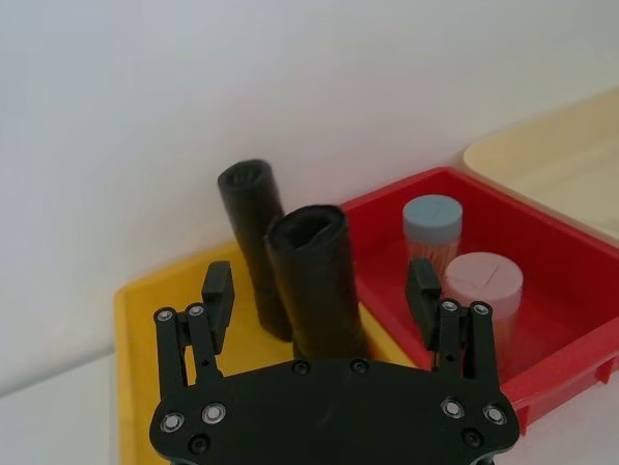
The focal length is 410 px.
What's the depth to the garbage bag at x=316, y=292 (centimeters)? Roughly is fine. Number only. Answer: 22
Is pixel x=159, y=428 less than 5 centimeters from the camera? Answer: No
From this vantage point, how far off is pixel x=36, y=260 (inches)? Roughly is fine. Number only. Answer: 13
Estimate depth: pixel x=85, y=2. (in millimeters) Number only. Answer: 276
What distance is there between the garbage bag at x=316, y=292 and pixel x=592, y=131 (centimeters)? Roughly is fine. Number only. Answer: 53
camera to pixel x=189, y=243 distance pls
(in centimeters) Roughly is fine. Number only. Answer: 37
